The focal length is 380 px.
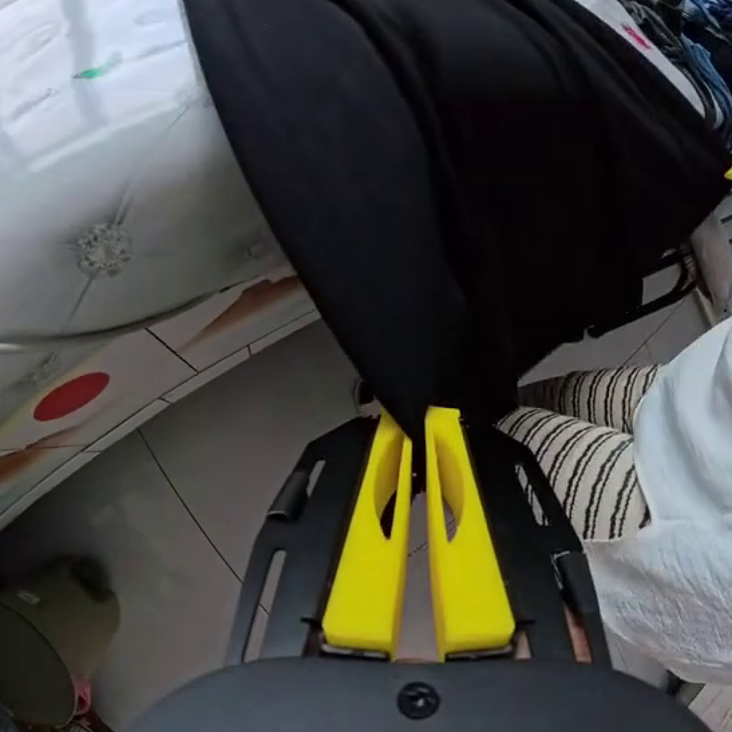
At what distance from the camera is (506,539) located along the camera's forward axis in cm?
7.2

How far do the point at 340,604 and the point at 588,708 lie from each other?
4.7cm

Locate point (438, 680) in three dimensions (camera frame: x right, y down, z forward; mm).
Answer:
(9, 46, 42)

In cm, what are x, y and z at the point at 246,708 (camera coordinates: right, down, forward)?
(-2.1, 5.0, 4.0)

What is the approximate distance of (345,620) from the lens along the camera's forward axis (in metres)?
0.059

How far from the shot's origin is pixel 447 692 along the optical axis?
0.040 meters

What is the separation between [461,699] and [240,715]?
0.033m

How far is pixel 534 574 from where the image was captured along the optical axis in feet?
0.206

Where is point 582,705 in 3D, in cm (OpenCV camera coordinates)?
(3.0, 5.0, 3.4)

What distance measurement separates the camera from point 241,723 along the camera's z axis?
3.8 cm

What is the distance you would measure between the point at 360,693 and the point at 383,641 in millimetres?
14

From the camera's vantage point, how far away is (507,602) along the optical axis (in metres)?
0.058

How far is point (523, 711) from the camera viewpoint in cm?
3.5

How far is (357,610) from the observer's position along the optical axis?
61mm

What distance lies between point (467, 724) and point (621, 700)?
0.081 ft

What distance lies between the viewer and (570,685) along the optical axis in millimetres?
37
